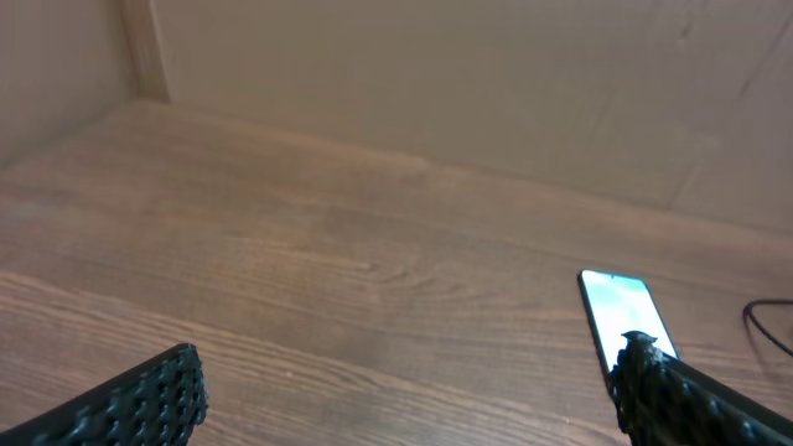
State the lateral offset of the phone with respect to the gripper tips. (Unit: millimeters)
right: 234 mm
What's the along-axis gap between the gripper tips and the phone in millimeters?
276 mm
